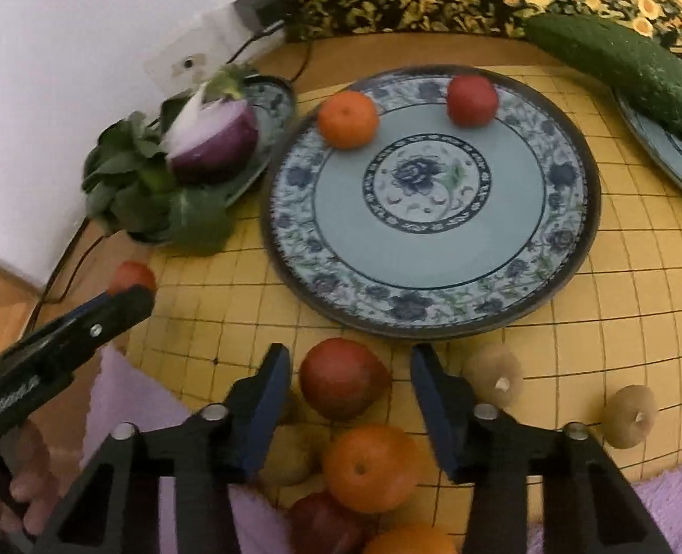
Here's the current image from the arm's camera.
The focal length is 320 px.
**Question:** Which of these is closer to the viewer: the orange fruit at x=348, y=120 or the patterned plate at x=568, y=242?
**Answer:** The patterned plate is nearer.

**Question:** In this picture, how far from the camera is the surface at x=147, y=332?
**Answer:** 0.190 m or so.

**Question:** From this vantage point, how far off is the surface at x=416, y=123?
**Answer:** That's 0.173 m.

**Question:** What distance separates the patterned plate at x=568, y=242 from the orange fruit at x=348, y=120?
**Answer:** Around 0.125 m, point to point.

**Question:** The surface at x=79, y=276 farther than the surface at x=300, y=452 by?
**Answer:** Just about 0.167 m.

